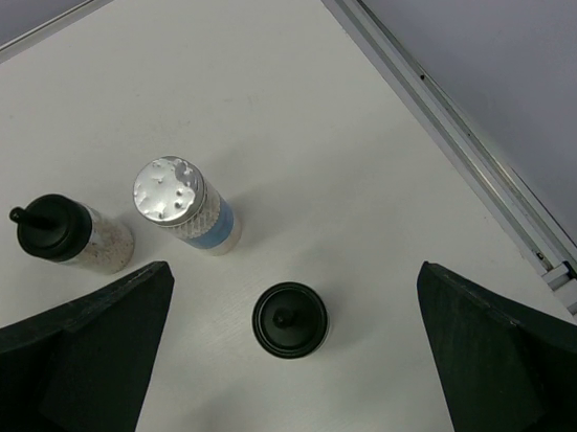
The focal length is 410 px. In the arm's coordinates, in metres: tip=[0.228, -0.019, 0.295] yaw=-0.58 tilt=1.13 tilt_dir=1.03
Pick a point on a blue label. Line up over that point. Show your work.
Blue label: pixel (217, 235)
Going straight down, the gripper lands at: (317, 302)
Error right in the image ≈ -0.098 m
Error up in the image ≈ 0.067 m
Image right, in the arm's axes = (cos(yaw), sin(yaw)) = (cos(-0.58), sin(-0.58)) = (0.836, -0.548)
Image up, in the arm's axes = (-sin(yaw), cos(yaw)) = (0.548, 0.836)
Move = error right × image right + error up × image up = -0.098 × (0.836, -0.548) + 0.067 × (0.548, 0.836) = (-0.045, 0.110) m
New position = tip + move = (0.228, -0.019) + (-0.045, 0.110) = (0.183, 0.091) m
Distance to move = √((-0.045)² + 0.110²) = 0.119 m
Already lined up (within 0.02 m)? 0.119 ≥ 0.02, so no
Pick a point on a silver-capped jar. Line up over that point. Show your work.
Silver-capped jar: pixel (173, 195)
Going straight down, the gripper lands at: (317, 302)
Error right in the image ≈ -0.111 m
Error up in the image ≈ 0.083 m
Image right, in the arm's axes = (cos(yaw), sin(yaw)) = (cos(-0.58), sin(-0.58)) = (0.836, -0.548)
Image up, in the arm's axes = (-sin(yaw), cos(yaw)) = (0.548, 0.836)
Move = error right × image right + error up × image up = -0.111 × (0.836, -0.548) + 0.083 × (0.548, 0.836) = (-0.047, 0.130) m
New position = tip + move = (0.228, -0.019) + (-0.047, 0.130) = (0.181, 0.111) m
Distance to move = √((-0.047)² + 0.130²) = 0.138 m
Already lined up (within 0.02 m)? 0.138 ≥ 0.02, so no
